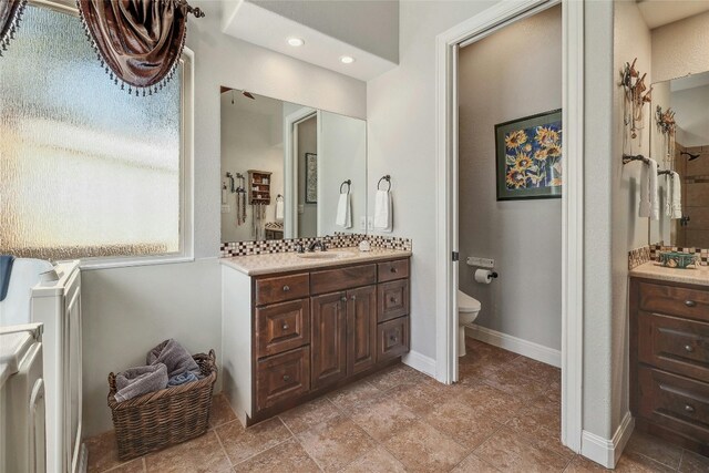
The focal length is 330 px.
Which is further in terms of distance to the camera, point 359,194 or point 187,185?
point 359,194

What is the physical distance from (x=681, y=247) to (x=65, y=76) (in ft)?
11.3

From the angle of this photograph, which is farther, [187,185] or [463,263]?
[463,263]

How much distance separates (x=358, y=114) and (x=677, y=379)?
2554 millimetres

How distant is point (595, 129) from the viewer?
150 cm

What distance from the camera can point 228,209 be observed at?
7.11 ft

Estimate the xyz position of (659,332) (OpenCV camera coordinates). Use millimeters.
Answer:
(1500, 474, 1645)

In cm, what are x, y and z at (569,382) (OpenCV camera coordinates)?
(104, 71, 162)

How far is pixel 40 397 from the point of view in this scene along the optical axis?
0.72 m

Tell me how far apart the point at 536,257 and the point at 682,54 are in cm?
148

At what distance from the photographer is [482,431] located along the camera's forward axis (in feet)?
5.82

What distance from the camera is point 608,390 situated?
1507 mm

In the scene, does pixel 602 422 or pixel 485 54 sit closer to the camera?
pixel 602 422

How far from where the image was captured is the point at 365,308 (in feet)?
7.29

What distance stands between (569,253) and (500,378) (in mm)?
1186

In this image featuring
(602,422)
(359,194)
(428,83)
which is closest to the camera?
(602,422)

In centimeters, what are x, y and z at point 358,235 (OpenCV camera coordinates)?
(3, -1, 285)

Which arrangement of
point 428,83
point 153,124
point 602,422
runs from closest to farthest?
point 602,422 → point 153,124 → point 428,83

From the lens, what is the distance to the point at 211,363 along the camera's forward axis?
1.84 metres

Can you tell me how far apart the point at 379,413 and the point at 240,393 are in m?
0.80

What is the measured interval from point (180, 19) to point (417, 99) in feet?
4.96

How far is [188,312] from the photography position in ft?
6.55

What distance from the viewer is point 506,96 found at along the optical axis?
2.74m
